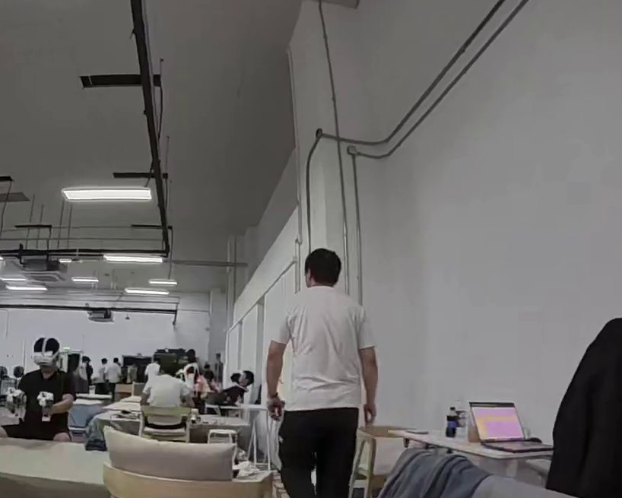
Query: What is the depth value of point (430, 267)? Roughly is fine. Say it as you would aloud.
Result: Three hundred thirty-nine centimetres
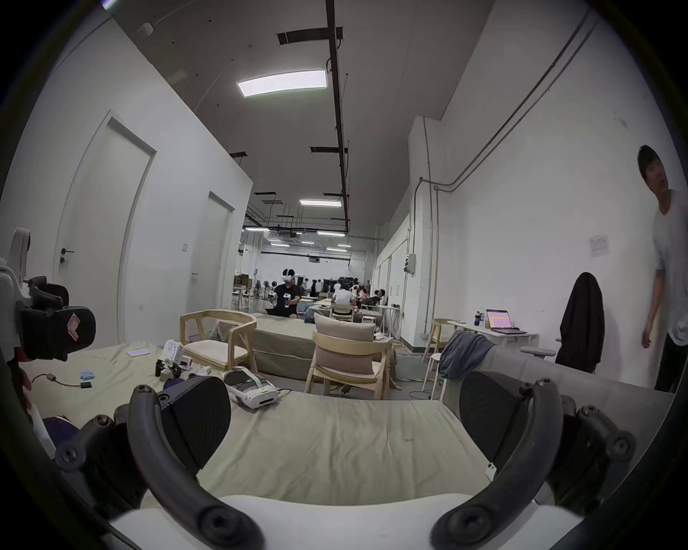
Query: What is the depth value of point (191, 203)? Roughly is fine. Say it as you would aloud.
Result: Two hundred sixteen centimetres
